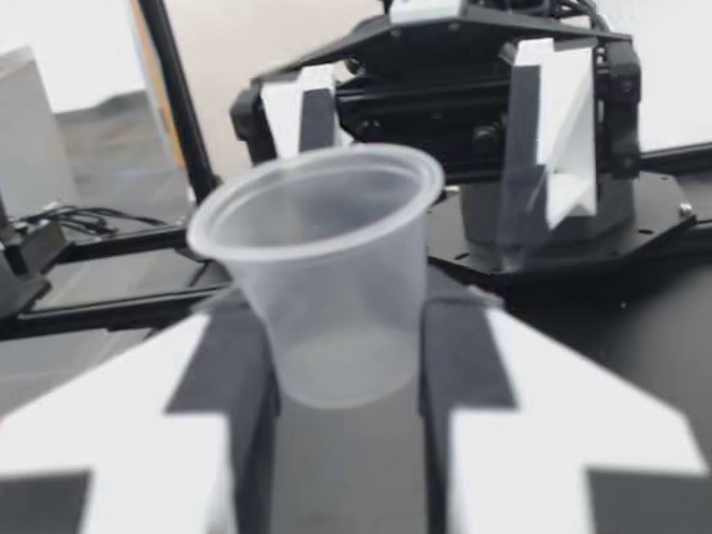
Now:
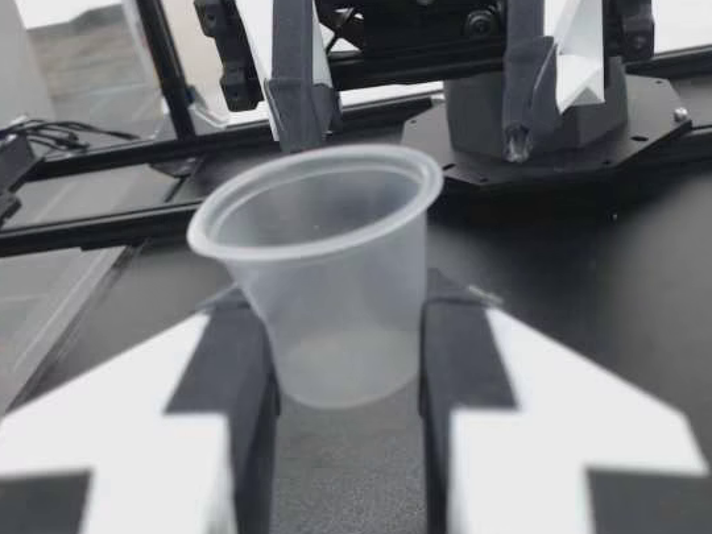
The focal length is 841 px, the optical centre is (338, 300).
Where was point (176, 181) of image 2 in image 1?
[200, 266]
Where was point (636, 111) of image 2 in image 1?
[642, 206]
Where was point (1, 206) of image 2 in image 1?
[33, 288]
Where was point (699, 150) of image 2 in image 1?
[705, 243]
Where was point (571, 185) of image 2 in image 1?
[582, 275]
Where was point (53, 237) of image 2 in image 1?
[82, 319]
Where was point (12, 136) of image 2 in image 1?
[45, 221]
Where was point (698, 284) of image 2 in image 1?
[705, 372]
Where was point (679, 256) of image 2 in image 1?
[686, 345]
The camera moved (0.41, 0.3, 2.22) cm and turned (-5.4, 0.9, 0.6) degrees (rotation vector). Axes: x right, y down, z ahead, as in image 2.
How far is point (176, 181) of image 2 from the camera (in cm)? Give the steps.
In image 1: (200, 266)
Lens distortion: small
Without the rotation = (200, 266) rotated by (5.4, -0.9, -0.6) degrees = (184, 187)
Shift in x = 184 - 176 = 8 px, too small to triangulate
Depth ≈ 81.6 cm
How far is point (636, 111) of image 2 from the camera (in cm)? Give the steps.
In image 1: (642, 206)
Lens distortion: small
Without the rotation = (642, 206) rotated by (5.4, -0.9, -0.6) degrees = (630, 122)
Shift in y = 122 - 111 = 11 px
Pixels from centre = 122 - 300 = -178 px
Depth = (focal length × move down - pixels from centre × move ahead) / shift = (841 × 0.3 - (-178) × 2.22) / 11 = (252.3 - (-395.16)) / 11 = 647.46 / 11 = 58.9 cm
